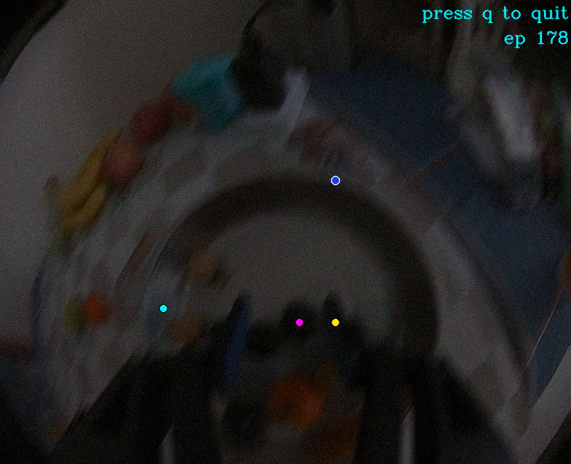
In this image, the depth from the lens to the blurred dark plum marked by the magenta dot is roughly 13.8 cm.
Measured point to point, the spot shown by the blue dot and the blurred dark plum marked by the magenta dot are 10.1 cm apart.
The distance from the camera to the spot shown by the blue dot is 15.0 cm.
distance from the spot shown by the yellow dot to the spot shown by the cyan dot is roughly 15.6 cm
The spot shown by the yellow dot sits 8.9 cm from the camera.
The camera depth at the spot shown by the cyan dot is 17.0 cm.
